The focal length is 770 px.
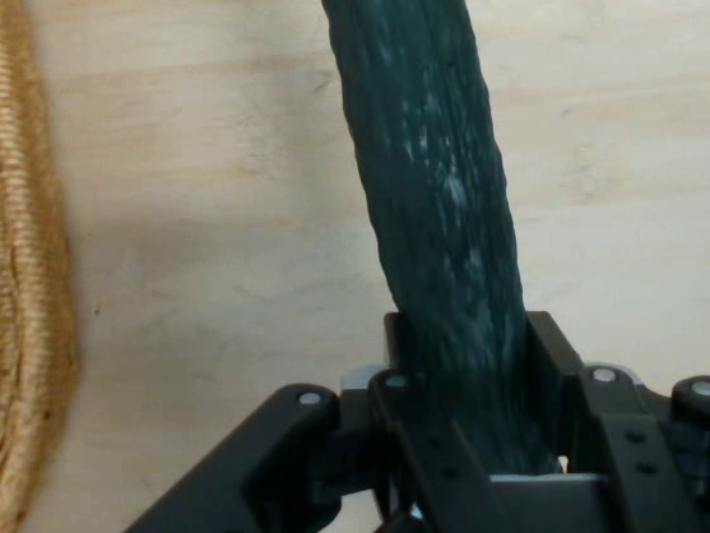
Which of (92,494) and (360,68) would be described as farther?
(92,494)

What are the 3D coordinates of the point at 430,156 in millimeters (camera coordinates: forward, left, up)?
(170, -17, 24)

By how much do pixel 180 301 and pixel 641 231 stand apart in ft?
0.60

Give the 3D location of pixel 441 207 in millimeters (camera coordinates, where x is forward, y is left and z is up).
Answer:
(171, -19, 13)

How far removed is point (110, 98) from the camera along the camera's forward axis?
1.067 ft

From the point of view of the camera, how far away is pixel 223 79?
0.32m

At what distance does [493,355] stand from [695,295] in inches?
6.14

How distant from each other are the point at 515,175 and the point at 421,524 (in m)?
0.22

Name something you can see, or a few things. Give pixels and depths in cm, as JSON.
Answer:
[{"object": "cucumber", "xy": [428, 168], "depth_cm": 17.0}, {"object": "board", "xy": [218, 218], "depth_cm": 31.6}]

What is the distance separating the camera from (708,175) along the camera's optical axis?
0.986 feet

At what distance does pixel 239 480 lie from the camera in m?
0.12

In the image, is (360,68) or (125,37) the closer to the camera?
(360,68)

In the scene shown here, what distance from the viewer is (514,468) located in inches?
6.89

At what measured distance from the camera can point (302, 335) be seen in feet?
1.01

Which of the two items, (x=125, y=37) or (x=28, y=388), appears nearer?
(x=28, y=388)

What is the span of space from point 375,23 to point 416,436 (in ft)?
0.30

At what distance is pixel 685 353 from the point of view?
0.29 m

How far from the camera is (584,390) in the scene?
14.1 cm
